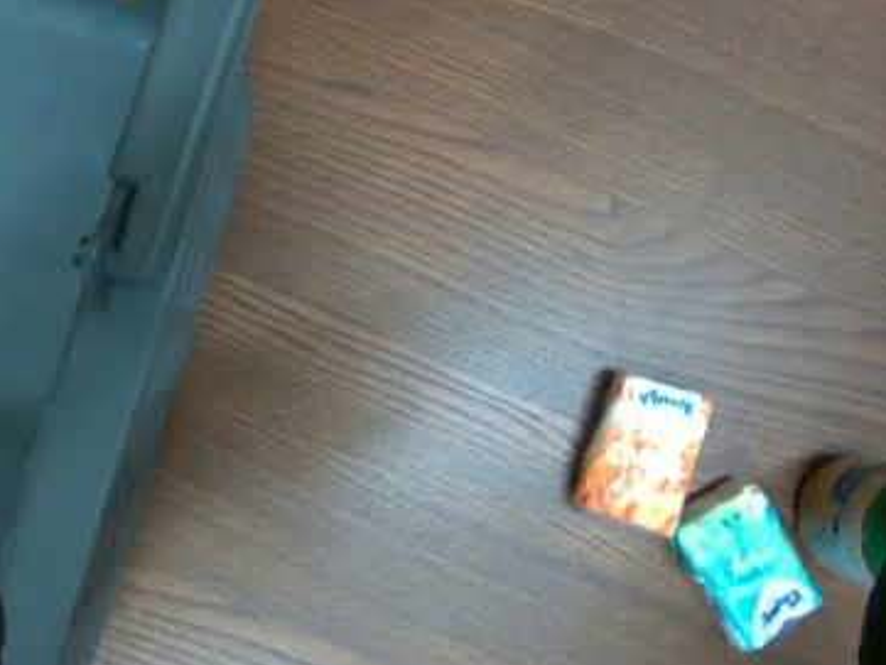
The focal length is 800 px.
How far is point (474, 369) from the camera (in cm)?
43.7
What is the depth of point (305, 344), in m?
0.43
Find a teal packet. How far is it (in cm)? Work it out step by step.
Pixel: (737, 550)
Edges: (704, 493), (784, 629)
Span in the image = √((784 - 704)² + (629 - 493)²) = 158 px
Real span ≈ 7.9 cm
Depth = focal length × real span / span in the image = 800 × 7.9 / 158 = 40.0 cm
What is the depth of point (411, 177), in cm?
43.9
